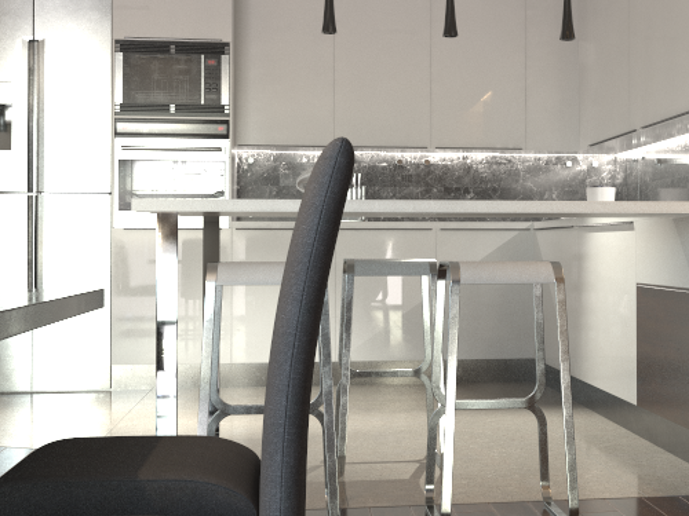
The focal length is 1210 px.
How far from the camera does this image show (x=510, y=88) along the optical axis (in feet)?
25.2

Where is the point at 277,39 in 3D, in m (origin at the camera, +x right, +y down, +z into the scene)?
(-0.41, -1.37, 7.63)

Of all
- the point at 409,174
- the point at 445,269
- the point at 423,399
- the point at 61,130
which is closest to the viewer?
the point at 445,269

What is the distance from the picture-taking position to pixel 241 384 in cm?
743

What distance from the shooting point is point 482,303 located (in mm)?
7442

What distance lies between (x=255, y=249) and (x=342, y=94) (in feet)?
3.73

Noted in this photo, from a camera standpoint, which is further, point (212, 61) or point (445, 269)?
point (212, 61)

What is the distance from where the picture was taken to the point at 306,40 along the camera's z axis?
7.63 meters

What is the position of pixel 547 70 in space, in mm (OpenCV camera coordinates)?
(1308, -1210, 7699)

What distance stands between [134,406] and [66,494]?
4.74 m

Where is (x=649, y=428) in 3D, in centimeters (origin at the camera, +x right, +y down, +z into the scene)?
(131, 74, 512)

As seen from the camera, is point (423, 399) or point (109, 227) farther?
point (109, 227)

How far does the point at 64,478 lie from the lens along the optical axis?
77.0 inches

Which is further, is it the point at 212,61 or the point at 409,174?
the point at 409,174

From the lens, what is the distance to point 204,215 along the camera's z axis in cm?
443

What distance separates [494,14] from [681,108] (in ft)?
7.62

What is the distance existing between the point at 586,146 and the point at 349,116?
1.50 meters

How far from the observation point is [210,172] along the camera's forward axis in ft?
24.2

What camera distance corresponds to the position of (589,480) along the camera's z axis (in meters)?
4.31

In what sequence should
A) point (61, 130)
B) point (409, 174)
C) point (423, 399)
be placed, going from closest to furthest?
1. point (423, 399)
2. point (61, 130)
3. point (409, 174)

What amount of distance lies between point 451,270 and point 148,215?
405 centimetres

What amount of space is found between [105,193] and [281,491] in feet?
20.9

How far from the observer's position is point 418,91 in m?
7.67
